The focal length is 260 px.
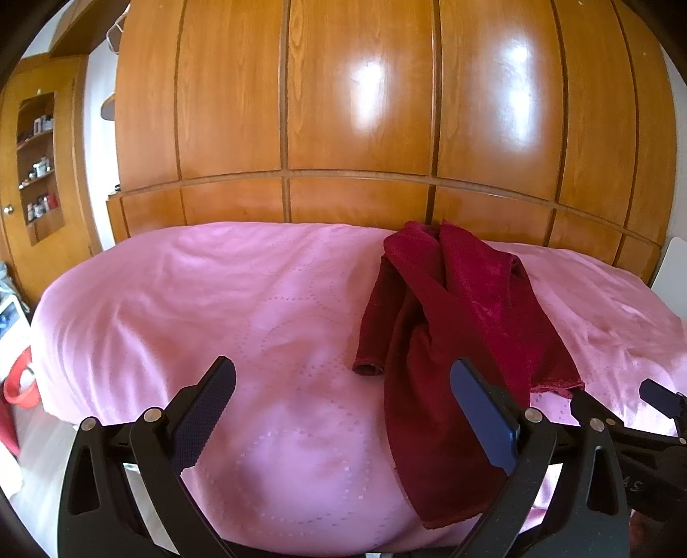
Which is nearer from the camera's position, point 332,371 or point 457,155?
point 332,371

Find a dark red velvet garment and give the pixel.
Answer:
[451,326]

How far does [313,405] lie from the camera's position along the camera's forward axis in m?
0.218

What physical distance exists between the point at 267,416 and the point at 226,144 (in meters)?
0.663

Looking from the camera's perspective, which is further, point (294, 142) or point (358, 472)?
point (294, 142)

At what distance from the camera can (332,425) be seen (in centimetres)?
20.1

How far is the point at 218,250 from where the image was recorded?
0.509m

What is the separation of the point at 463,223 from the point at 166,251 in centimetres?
73.4

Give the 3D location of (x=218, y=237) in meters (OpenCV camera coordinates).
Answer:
(-0.298, -0.108, 0.565)

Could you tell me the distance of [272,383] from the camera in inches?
9.37

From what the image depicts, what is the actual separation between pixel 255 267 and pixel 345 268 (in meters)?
0.160

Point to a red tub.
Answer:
[21,384]

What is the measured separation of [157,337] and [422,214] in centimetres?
61.9

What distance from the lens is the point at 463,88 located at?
43.0 cm

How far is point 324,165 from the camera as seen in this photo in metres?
0.595

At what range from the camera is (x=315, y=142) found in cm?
56.6

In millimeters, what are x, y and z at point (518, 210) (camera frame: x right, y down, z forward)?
(467, -196, 575)

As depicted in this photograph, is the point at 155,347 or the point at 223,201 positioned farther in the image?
the point at 223,201

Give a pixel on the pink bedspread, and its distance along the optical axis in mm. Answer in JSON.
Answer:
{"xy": [214, 292], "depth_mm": 380}

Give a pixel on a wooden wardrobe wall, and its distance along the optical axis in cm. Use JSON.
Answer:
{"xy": [360, 107], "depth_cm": 50.5}

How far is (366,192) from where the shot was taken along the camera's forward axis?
62.3 cm
